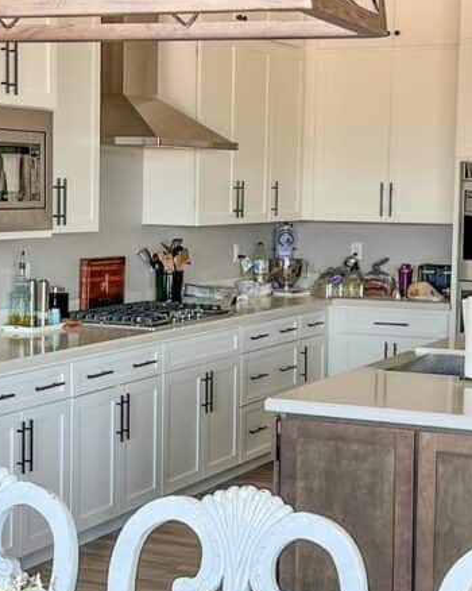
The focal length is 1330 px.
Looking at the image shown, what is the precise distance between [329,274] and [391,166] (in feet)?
2.61

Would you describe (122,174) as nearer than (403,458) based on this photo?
No

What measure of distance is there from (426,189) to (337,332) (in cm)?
97

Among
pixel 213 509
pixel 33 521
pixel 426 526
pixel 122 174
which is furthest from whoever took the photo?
pixel 122 174

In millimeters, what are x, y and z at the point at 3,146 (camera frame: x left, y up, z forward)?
(898, 575, 5136)

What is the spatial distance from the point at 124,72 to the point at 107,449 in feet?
6.45

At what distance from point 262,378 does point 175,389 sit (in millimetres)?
952

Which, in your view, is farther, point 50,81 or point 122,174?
point 122,174

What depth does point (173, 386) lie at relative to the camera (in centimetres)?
615

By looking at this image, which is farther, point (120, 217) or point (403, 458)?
point (120, 217)

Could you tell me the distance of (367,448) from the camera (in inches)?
156

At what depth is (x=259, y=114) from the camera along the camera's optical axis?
7.47 meters

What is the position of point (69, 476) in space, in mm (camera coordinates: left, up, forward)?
(671, -731, 5365)

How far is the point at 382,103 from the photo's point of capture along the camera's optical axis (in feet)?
25.5

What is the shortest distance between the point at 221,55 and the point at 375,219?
1.46 m

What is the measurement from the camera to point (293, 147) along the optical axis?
791cm

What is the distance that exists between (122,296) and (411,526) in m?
3.26

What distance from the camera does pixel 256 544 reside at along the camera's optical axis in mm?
2235

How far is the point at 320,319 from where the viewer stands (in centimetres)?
764

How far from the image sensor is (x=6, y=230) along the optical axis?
204 inches

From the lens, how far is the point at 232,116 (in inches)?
283

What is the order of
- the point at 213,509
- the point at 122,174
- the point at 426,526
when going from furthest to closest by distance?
1. the point at 122,174
2. the point at 426,526
3. the point at 213,509

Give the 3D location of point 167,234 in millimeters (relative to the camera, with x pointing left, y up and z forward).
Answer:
(378, 340, 7389)
